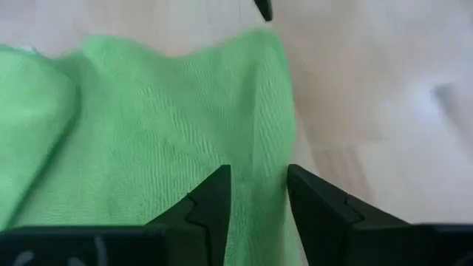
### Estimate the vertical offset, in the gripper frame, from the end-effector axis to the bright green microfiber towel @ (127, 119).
1.4 centimetres up.

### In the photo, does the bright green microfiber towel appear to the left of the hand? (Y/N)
Y.

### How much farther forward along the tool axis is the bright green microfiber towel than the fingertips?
Approximately 4.5 centimetres.

